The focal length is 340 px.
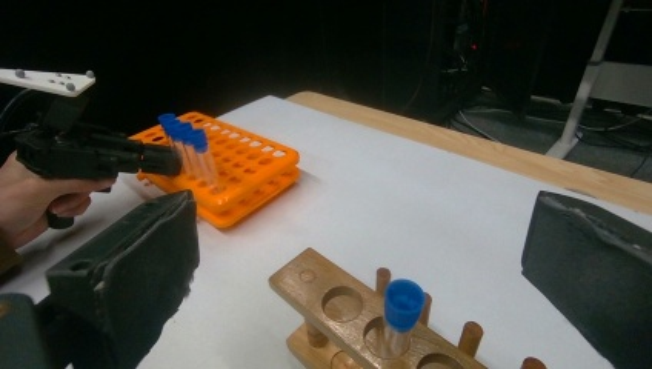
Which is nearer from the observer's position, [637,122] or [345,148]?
[345,148]

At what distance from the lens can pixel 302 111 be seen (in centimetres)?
61.0

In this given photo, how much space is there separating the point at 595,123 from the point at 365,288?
2040 mm

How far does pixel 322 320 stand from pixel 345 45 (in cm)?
160.9

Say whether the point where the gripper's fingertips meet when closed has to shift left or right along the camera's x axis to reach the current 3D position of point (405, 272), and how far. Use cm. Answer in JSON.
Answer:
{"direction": "right", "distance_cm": 6.3}

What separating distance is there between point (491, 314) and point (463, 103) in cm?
191.6

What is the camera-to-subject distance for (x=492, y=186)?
1.266 feet

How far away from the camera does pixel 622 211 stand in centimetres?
33.6

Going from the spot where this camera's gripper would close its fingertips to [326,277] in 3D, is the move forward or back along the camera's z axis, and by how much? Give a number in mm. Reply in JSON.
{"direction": "forward", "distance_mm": 86}

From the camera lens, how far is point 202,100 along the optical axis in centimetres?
130.9

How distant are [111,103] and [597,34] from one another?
2.225 metres

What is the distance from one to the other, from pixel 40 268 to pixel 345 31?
1.512 m

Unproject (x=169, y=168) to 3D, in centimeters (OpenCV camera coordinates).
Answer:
(-16.8, -1.7, 36.0)

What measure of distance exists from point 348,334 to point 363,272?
5.43 inches

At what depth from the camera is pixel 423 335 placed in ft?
0.539

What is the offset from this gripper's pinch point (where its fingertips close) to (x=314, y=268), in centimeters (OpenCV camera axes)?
(-1.6, 4.5, 9.2)

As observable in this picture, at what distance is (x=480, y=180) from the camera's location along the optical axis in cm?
39.7

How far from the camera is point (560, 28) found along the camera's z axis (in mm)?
1759

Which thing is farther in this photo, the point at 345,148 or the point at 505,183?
the point at 345,148

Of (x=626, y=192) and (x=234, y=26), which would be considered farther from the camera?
(x=234, y=26)

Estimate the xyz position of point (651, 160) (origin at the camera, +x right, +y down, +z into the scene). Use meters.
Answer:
(1.380, -0.099, 1.409)

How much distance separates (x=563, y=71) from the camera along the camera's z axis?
1.826m

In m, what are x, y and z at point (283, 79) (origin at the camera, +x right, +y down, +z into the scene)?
(-0.204, -0.514, 1.639)

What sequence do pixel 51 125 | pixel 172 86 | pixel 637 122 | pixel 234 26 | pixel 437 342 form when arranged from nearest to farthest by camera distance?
1. pixel 437 342
2. pixel 51 125
3. pixel 172 86
4. pixel 234 26
5. pixel 637 122

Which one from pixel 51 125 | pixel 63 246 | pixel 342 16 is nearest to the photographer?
pixel 51 125

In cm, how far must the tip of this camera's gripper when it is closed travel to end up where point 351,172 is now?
32.5

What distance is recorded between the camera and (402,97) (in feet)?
5.275
